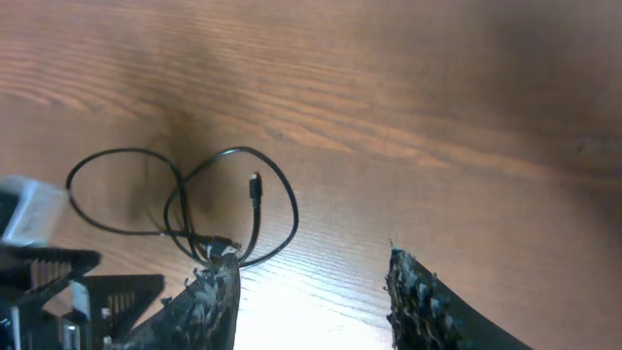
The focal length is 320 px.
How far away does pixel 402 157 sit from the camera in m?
0.328

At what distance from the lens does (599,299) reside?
28.2 cm

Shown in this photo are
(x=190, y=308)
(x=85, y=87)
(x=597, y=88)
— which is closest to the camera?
(x=190, y=308)

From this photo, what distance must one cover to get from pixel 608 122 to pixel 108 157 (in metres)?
0.547

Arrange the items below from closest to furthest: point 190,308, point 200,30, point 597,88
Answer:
point 190,308
point 597,88
point 200,30

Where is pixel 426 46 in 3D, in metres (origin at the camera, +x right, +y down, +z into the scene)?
(0.126, -0.136, 0.334)

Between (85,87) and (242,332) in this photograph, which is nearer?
(242,332)

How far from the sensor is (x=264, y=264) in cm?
34.5

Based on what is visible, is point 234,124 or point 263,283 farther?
point 234,124

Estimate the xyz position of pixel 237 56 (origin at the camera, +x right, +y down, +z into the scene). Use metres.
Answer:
(-0.084, -0.139, 0.376)

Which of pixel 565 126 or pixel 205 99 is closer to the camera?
pixel 565 126

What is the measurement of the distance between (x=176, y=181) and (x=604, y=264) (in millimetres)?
442

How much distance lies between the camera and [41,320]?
19.4 cm

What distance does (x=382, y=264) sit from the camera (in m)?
0.321

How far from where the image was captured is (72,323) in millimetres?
196

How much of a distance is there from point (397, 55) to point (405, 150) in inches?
4.07

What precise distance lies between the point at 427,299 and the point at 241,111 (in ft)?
1.071

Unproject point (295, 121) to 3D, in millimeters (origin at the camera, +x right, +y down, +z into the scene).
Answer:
(-14, -59, 354)

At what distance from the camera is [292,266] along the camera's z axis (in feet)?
1.111

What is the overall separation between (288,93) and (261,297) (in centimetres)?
22.7

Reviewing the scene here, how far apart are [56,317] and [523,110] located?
41.8 centimetres

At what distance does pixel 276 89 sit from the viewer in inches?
14.26

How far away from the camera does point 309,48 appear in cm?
35.9
